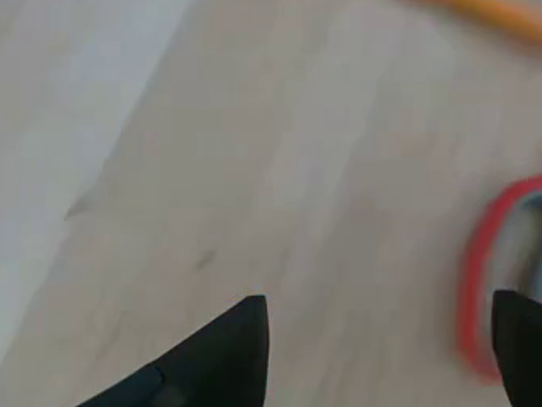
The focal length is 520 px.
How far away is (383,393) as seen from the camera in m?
0.168

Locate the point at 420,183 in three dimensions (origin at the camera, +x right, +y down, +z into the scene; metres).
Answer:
(0.053, -0.007, 0.176)

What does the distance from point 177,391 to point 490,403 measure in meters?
0.142

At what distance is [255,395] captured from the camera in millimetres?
92

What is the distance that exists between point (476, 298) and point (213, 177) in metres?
0.097

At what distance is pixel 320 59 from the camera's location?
0.590ft

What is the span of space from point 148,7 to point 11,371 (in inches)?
4.91

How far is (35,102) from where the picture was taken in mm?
175

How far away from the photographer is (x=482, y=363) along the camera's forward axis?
0.547 ft

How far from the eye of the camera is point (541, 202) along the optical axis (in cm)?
17.3

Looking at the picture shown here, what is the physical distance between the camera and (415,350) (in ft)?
0.558

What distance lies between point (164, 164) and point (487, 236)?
11.1 centimetres

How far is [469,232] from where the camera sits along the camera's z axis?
0.573ft

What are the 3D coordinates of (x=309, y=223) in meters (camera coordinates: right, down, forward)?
(0.013, 0.007, 0.174)

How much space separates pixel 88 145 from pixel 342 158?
0.083 m

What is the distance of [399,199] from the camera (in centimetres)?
17.6

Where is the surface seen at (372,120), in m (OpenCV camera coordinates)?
(0.036, -0.029, 0.178)
